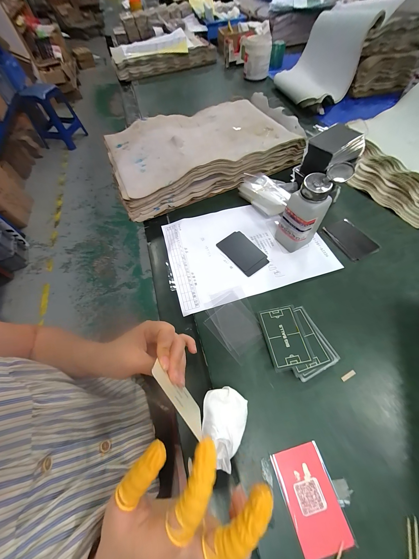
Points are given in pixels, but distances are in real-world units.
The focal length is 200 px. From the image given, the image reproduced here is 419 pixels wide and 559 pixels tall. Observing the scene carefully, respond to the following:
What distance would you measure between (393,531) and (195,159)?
0.588 meters

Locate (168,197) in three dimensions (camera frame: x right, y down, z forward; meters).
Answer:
(-0.087, -0.174, 0.429)

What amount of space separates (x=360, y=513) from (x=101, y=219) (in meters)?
1.801

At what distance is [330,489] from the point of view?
227 millimetres

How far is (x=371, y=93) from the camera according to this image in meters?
0.694

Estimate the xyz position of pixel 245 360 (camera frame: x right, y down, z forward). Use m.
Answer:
(0.053, 0.120, 0.296)

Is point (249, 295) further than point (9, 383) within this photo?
Yes

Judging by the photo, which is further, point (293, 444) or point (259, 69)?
point (259, 69)

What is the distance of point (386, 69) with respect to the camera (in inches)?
26.25

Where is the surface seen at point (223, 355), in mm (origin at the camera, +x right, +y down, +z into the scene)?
(21, 114, 303)

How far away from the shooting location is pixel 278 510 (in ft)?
0.731

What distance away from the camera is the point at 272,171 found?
1.620 ft

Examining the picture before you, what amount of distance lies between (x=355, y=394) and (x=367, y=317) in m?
0.117

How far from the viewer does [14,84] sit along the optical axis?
1.720m

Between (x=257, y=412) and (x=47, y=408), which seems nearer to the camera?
(x=47, y=408)

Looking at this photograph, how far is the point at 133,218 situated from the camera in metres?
0.434

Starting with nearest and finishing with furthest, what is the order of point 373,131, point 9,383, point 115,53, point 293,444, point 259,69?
point 9,383, point 293,444, point 373,131, point 259,69, point 115,53

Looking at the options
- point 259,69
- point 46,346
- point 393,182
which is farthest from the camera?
point 259,69

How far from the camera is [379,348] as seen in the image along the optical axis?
29.2 centimetres

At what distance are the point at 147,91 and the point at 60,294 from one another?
117.1 cm

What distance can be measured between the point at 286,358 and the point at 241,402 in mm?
85

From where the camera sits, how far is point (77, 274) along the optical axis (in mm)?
1301

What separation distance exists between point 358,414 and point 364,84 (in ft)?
3.215
